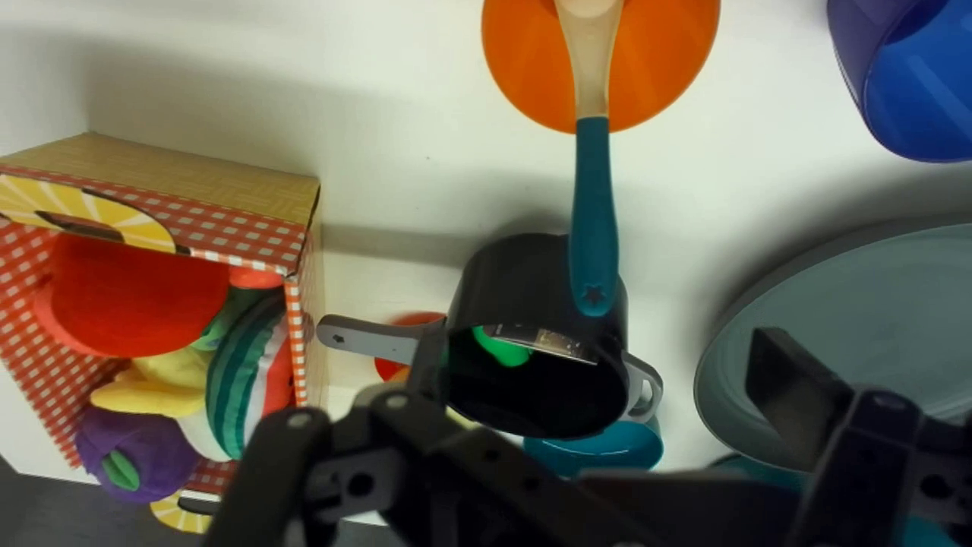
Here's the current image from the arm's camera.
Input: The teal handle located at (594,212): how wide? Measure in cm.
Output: roughly 1.5 centimetres
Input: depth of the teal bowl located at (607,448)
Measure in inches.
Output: roughly 19.7 inches
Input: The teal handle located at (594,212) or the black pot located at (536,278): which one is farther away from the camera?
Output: the black pot
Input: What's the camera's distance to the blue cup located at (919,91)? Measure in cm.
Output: roughly 23.4 centimetres
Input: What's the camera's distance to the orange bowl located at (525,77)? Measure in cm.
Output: roughly 22.1 centimetres
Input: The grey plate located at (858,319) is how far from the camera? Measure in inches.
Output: roughly 14.5 inches
